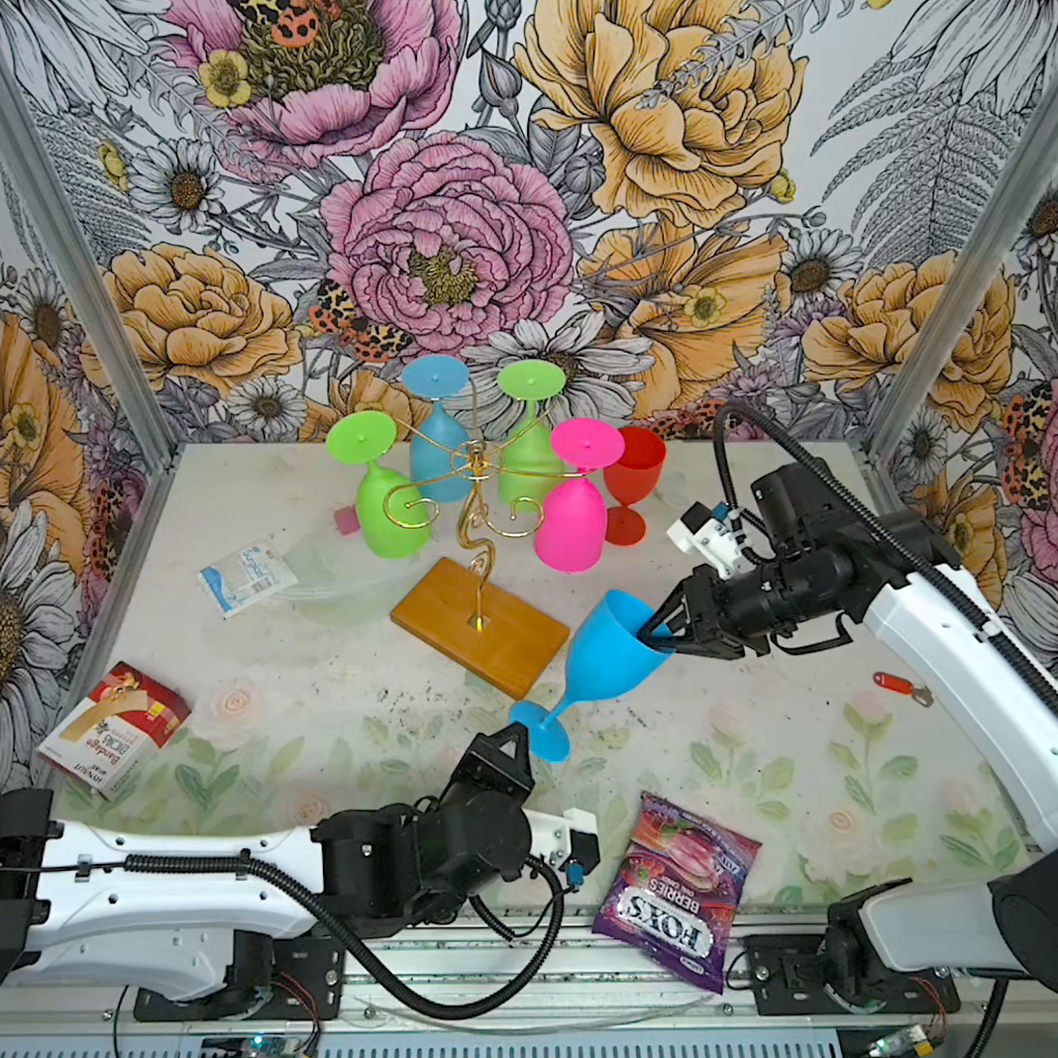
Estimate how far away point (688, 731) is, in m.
0.937
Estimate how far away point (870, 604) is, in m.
0.545
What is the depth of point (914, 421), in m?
1.202
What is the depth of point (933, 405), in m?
1.151
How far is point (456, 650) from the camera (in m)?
0.979
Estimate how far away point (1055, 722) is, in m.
0.450
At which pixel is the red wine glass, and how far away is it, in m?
(635, 476), 1.042 m
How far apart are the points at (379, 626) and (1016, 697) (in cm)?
73.9
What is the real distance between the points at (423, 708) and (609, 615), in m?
0.364
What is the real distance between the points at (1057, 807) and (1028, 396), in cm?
70.1
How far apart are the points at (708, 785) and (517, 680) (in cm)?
25.9
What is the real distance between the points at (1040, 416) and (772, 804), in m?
0.581
